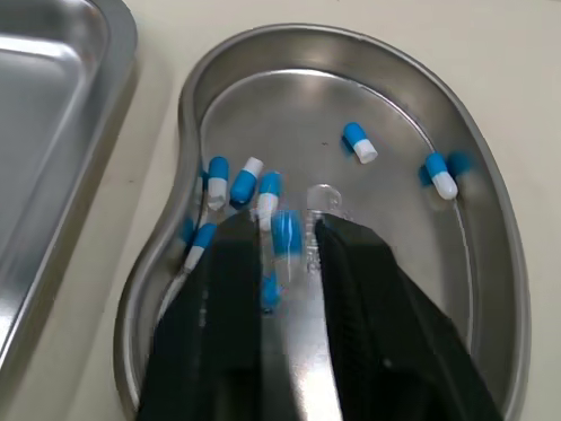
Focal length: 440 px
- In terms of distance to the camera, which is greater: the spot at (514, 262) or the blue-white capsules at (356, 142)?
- The blue-white capsules at (356, 142)
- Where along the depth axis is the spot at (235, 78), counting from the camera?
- About 7.4 in
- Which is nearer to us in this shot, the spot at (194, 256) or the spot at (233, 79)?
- The spot at (194, 256)
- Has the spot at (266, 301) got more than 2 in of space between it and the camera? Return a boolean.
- True
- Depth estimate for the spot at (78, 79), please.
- About 7.4 in
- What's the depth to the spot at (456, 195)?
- About 6.6 in
